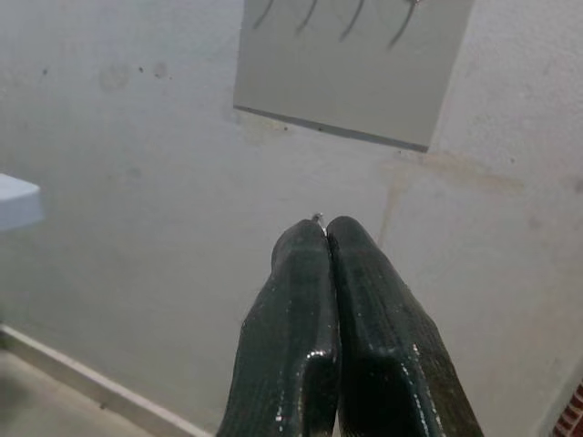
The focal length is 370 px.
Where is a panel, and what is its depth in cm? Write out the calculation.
Location: (351, 68)
Opposite edges: (239, 48), (450, 76)
Span in pixels = sqrt((450 - 239)**2 + (76 - 48)**2) = 213 px
Real span ~ 29.2 cm
Depth = focal length * real span / span in pixels = 370 * 29.2 / 213 = 50.7 cm
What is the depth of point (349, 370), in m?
0.060
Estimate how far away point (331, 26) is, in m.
0.476
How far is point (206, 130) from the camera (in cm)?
60.1
